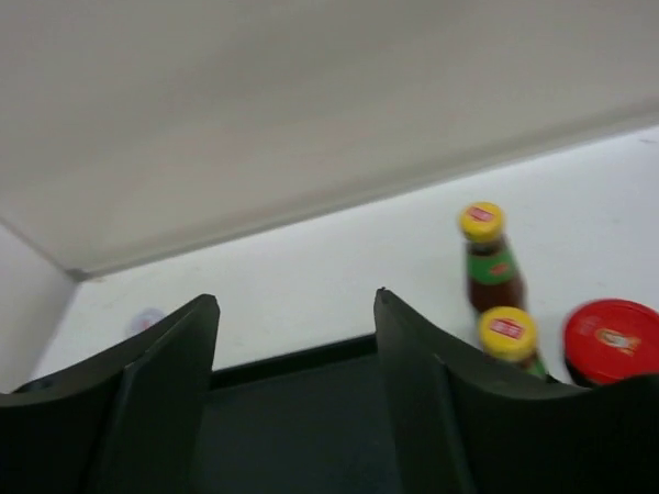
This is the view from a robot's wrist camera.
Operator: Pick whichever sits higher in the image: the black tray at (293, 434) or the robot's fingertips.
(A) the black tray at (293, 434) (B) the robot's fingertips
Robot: B
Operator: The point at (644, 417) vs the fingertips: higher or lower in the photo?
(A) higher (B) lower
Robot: B
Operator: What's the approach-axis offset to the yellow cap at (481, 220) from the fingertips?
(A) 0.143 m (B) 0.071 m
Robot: A
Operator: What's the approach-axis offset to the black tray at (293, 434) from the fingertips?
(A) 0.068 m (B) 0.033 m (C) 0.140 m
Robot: A
